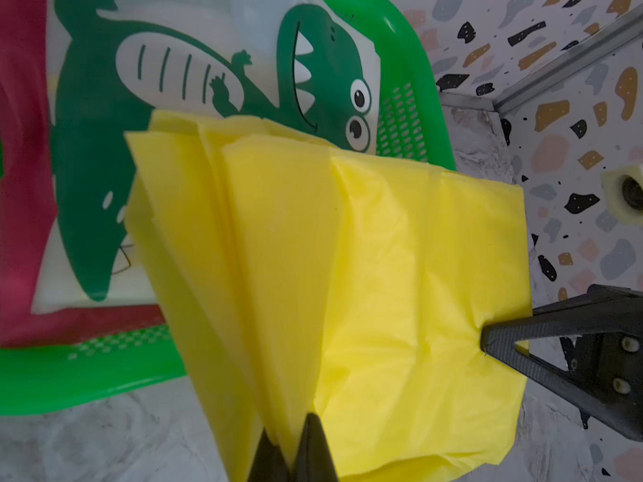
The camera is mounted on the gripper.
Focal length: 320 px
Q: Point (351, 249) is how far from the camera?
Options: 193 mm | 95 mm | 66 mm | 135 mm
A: 135 mm
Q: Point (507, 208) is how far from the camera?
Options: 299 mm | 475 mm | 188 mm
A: 188 mm
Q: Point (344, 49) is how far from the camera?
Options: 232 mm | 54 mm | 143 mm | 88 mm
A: 232 mm
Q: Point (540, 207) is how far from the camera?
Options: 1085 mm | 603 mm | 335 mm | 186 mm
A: 603 mm
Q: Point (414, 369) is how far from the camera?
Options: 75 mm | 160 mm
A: 160 mm
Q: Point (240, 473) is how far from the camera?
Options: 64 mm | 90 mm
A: 90 mm
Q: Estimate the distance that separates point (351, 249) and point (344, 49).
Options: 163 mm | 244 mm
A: 163 mm
